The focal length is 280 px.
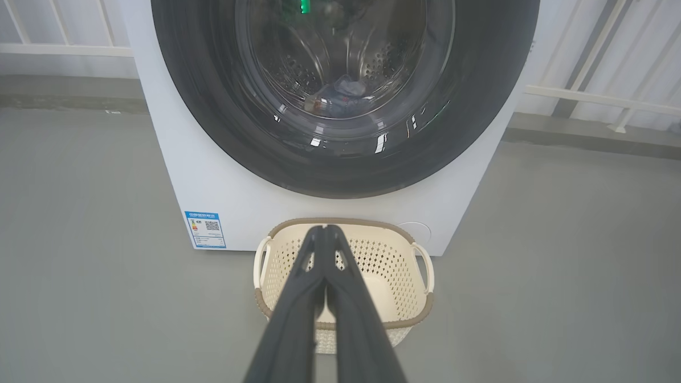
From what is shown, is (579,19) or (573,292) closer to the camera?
(573,292)

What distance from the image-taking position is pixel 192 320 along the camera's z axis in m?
0.502

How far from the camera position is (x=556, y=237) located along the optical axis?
2.515 feet

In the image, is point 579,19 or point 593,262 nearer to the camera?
point 593,262

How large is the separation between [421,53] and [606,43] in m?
1.273

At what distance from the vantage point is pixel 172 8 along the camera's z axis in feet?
0.972

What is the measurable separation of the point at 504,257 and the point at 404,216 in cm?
31.7

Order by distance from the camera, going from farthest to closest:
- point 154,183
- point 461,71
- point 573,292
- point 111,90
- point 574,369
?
point 111,90 → point 154,183 → point 573,292 → point 574,369 → point 461,71

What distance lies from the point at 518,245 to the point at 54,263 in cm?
108.1

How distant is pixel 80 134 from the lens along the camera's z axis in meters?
0.878

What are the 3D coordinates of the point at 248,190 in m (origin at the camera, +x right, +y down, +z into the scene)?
(-0.170, -0.001, 0.511)

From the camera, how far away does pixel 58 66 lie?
0.960m

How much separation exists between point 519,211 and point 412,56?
0.679 meters

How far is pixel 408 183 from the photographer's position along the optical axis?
45.8 centimetres

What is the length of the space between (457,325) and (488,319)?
2.73 inches

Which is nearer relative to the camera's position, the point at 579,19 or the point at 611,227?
the point at 611,227

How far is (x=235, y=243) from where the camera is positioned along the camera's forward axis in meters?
0.601

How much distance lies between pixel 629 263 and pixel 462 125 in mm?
704

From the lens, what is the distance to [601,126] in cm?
131.4

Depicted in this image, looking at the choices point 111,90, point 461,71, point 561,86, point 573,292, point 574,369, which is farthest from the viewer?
point 561,86

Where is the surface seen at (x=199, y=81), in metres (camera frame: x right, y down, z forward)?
(-0.187, -0.145, 0.356)

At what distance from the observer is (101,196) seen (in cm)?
71.4

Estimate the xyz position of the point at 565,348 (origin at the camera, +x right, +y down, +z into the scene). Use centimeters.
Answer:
(41.7, 29.1, 51.7)
